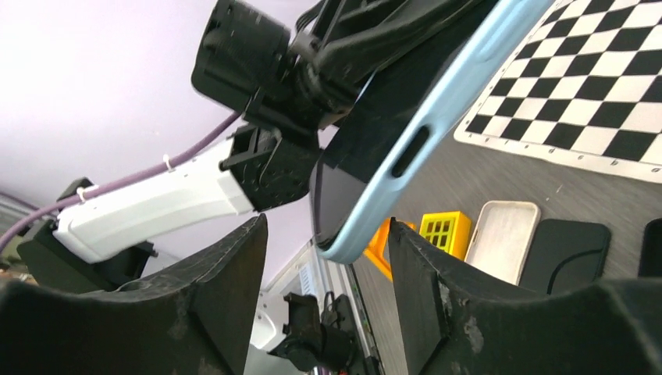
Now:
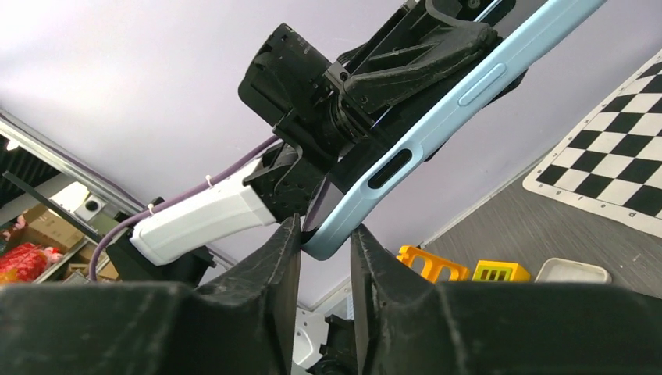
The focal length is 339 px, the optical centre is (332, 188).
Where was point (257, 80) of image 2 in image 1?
moved
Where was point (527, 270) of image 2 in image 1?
[467, 216]
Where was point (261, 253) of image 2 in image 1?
on the gripper
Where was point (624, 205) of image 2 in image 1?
[544, 143]
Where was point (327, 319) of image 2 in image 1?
[286, 298]
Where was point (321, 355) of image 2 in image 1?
[284, 336]
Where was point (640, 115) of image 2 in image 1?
[548, 58]
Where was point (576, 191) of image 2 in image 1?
[502, 135]
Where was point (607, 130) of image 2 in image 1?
[522, 75]
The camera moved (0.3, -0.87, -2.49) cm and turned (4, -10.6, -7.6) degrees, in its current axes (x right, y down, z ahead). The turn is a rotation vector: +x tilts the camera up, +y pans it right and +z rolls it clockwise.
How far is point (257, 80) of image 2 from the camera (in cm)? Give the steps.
In image 1: it moved, so can't triangulate
Estimated depth ~ 26.4 cm
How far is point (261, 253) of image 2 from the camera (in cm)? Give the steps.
In image 1: it moves with the camera, so can't triangulate
Estimated depth ~ 10.0 cm
